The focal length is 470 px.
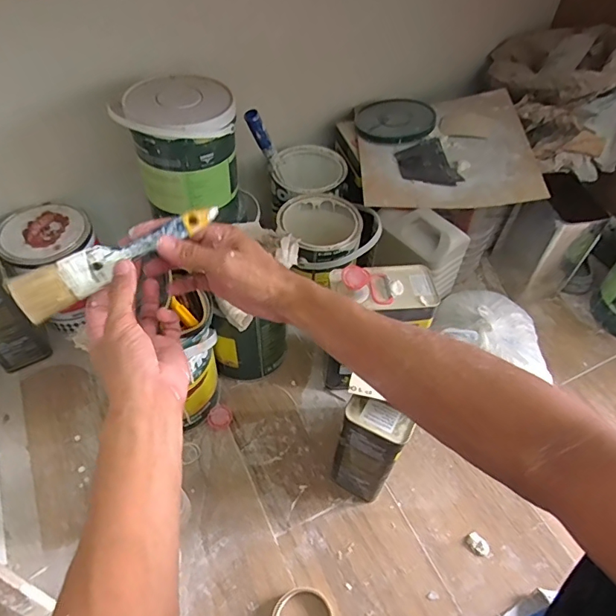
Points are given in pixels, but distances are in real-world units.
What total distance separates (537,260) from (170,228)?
0.898m

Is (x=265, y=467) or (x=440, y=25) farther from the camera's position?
(x=440, y=25)

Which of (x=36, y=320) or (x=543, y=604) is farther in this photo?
(x=543, y=604)

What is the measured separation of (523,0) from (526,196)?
20.88 inches

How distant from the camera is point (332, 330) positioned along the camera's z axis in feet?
1.366

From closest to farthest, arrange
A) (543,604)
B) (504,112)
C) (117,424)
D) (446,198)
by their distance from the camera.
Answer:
(117,424) → (543,604) → (446,198) → (504,112)

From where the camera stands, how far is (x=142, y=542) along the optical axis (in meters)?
0.306

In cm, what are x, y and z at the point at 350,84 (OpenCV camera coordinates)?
(13.4, -69.8, 147.2)

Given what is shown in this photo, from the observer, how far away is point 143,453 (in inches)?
13.44

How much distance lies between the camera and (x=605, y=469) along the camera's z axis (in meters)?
0.295

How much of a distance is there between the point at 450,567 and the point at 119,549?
598 millimetres

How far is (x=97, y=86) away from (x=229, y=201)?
38.5 cm

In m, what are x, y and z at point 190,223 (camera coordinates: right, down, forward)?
(-0.107, -0.077, 0.429)

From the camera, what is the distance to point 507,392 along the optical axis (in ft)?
1.133

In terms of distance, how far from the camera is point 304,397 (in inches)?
35.23

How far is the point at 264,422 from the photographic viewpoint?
0.861m

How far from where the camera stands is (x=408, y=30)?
1.232 meters

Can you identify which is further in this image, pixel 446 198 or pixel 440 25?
pixel 440 25

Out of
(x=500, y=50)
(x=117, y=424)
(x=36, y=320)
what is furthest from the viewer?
(x=500, y=50)

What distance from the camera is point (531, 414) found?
0.336 meters

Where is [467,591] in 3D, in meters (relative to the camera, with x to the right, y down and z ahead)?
(0.239, 0.425, 0.705)

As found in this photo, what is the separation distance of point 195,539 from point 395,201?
0.678m

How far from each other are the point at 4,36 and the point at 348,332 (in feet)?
2.720
